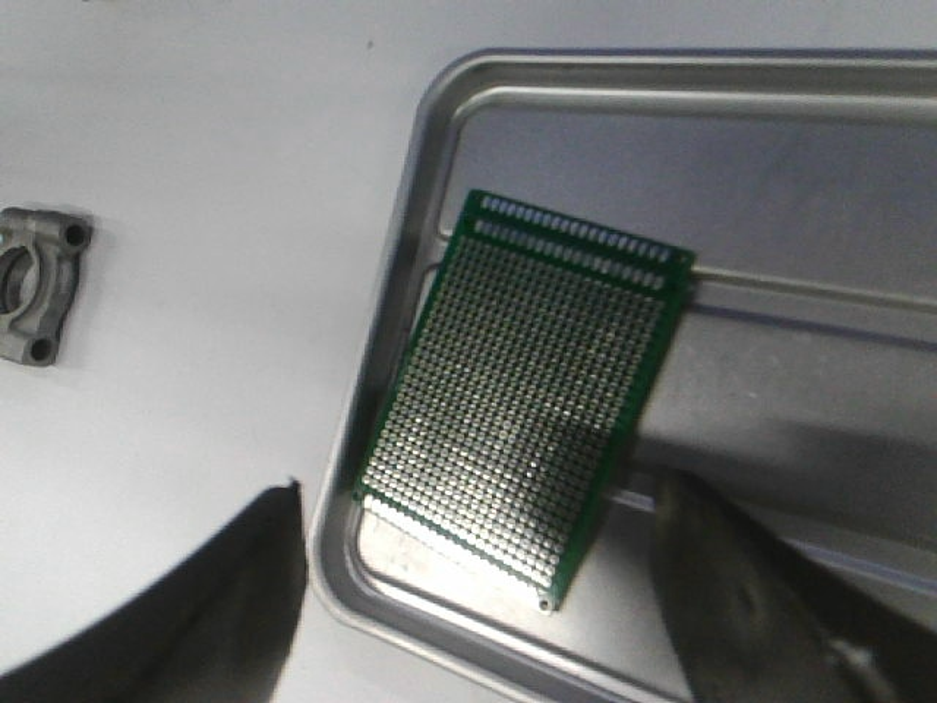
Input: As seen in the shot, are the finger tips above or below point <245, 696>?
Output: Above
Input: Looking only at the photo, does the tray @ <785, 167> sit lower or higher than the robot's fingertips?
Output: Higher
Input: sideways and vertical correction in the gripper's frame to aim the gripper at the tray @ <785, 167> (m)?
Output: Right by 0.068 metres and up by 0.049 metres
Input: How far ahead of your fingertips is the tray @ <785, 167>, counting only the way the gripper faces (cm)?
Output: 6.7 centimetres
